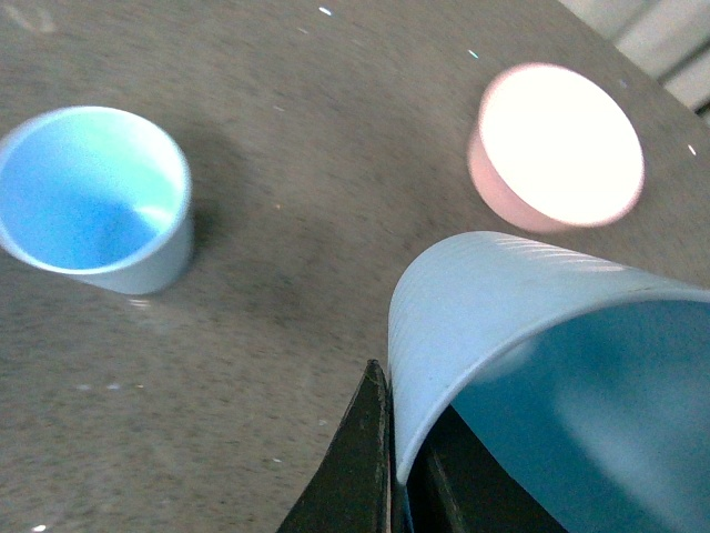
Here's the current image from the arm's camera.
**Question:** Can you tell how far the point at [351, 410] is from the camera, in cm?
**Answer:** 8.0

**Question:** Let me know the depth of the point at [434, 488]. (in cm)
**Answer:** 6.7

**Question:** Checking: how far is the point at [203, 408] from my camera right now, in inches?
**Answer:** 9.5

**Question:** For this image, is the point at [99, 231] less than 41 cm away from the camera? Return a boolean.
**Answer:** True

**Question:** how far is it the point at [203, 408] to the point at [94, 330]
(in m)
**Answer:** 0.073

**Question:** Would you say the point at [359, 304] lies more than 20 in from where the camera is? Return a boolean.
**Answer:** False

